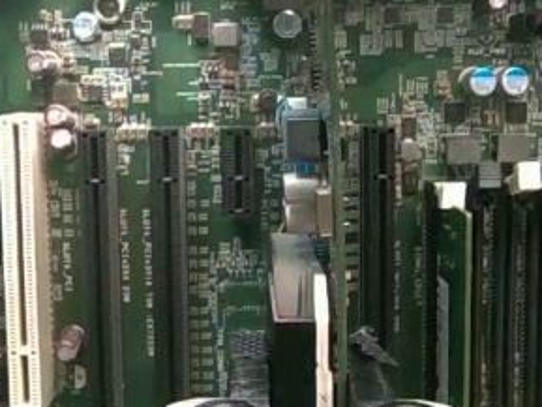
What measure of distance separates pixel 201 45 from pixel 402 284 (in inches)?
3.65

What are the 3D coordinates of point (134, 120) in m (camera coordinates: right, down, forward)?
(-0.040, -0.024, 0.216)

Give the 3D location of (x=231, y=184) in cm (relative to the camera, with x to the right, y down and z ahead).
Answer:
(-1.2, -0.6, 21.7)

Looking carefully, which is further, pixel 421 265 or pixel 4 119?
pixel 421 265

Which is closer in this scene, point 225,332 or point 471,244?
point 471,244

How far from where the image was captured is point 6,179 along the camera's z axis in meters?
0.206

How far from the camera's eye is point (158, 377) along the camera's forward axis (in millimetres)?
228

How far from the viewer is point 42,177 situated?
212mm

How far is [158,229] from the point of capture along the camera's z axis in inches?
8.69

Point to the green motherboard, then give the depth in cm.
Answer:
(216, 74), 21.5 cm

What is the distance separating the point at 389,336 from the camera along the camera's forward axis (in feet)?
0.736

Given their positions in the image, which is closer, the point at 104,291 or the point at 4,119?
the point at 4,119

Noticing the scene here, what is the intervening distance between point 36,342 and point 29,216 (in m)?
0.036

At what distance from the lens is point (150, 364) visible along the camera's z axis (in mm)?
227

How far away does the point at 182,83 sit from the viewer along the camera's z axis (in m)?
0.215

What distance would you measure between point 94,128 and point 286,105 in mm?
57

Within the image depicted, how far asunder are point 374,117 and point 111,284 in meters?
0.092

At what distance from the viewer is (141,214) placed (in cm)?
22.0

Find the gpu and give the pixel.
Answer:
[299, 372]
